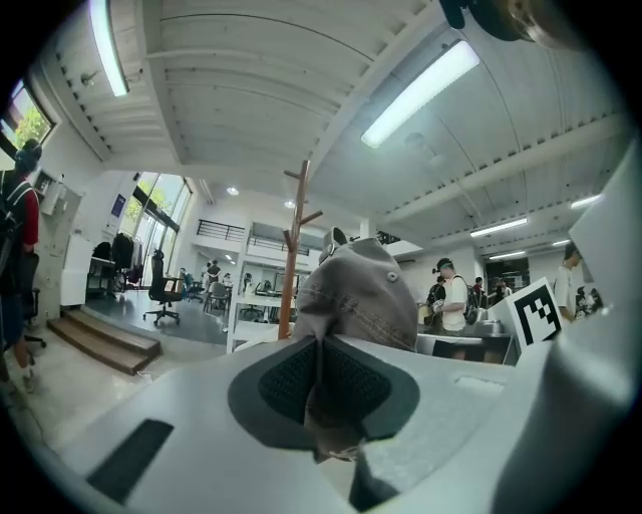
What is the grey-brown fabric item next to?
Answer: It is next to a brown wooden post with pegs.
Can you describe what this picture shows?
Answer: A fisheye view shows a gripper with dark jaws at a grey-brown fabric cap by a wooden rack with pegs, with several people and office chairs in a large bright room behind.
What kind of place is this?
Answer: An indoor open-plan workspace
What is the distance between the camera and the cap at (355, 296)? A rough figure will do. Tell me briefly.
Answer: In camera coordinates, the cap at (355, 296) has a depth of 11 cm.
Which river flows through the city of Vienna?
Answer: The Danube flows through Vienna.
